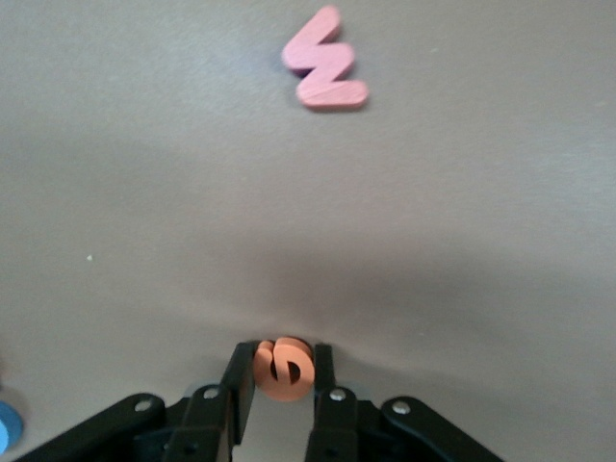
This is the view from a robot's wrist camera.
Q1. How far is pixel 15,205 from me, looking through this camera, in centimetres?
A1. 15.9 centimetres

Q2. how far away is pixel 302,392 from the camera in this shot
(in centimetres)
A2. 15.4 centimetres

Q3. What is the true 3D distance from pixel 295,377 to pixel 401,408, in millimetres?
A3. 59 millimetres

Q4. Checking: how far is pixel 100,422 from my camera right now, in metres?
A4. 0.104 metres

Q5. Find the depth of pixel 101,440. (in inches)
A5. 3.8 inches

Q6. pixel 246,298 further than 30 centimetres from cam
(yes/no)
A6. no

